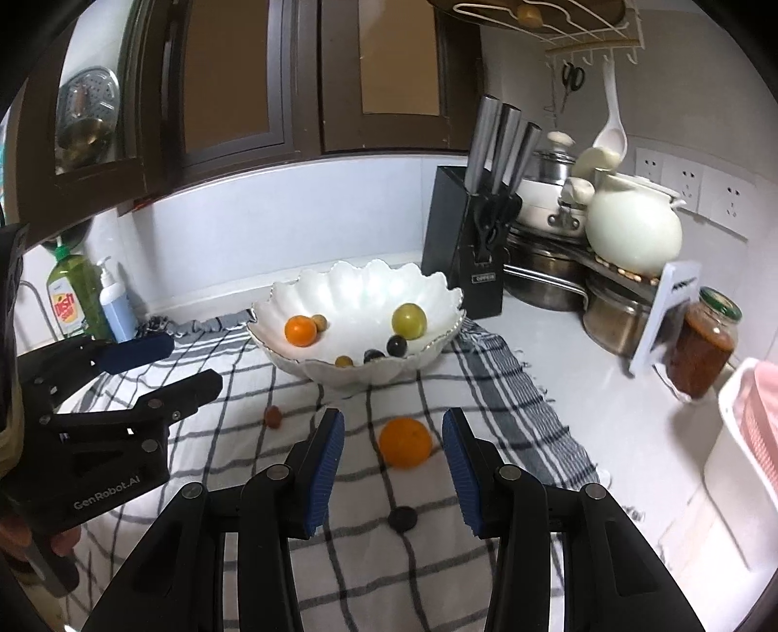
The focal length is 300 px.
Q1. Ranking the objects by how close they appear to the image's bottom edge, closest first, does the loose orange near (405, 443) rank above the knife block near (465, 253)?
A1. yes

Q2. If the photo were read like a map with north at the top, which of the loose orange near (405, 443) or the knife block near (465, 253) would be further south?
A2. the loose orange

